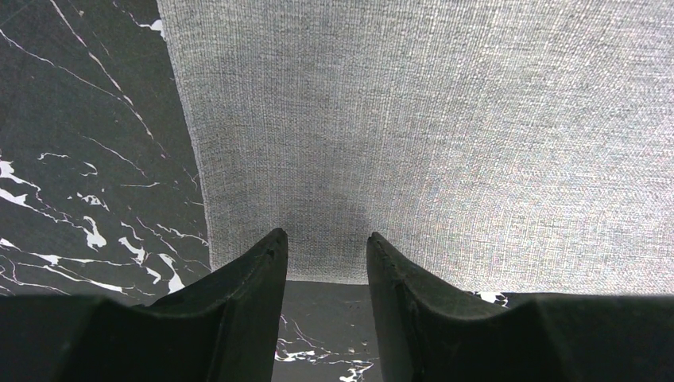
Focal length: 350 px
> Which way should I jog the tool to line it up with the grey cloth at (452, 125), left or right?
[1] left
[2] right
2
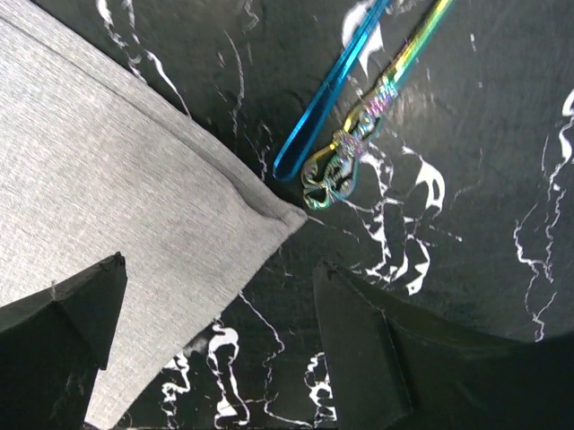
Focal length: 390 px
> Which way should I jog the tool to line it up with the grey cloth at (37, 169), left or right?
[1] right
[2] left
2
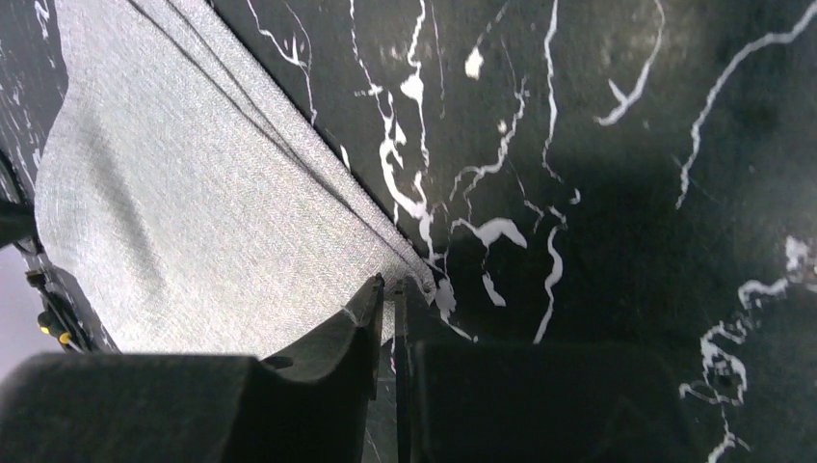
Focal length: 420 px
> Which way should I jog the tool to line it up with the grey cloth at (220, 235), left or right?
[1] left
[2] right
1
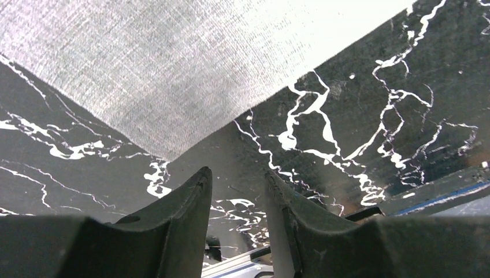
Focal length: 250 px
> Which way should I jog the tool to line it up with the grey cloth at (166, 65), left or right?
[1] left
[2] right
1
